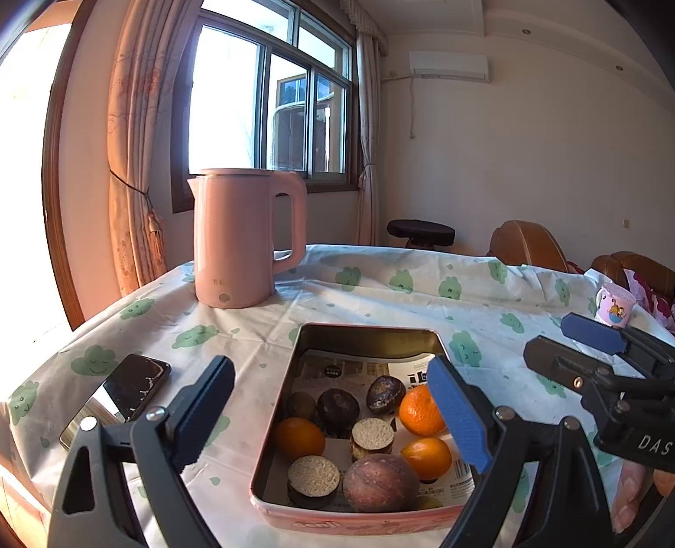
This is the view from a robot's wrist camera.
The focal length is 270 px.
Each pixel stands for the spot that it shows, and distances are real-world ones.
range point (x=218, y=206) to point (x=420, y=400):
34.7 centimeters.
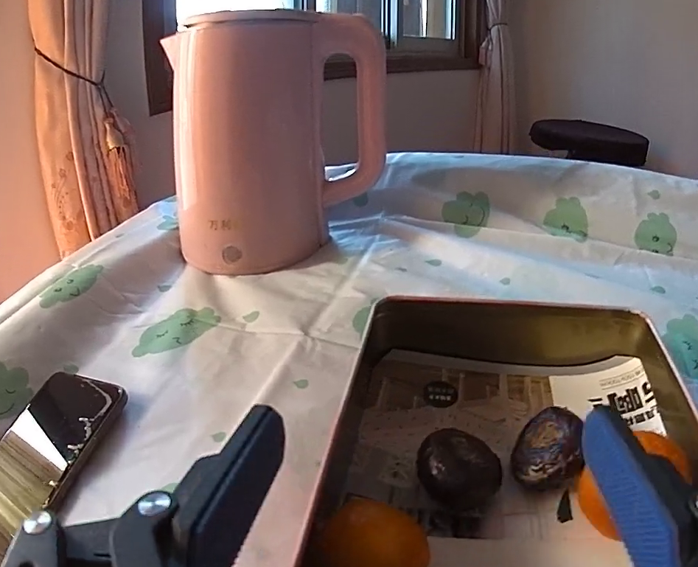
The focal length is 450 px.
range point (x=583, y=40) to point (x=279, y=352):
255.5 centimeters.
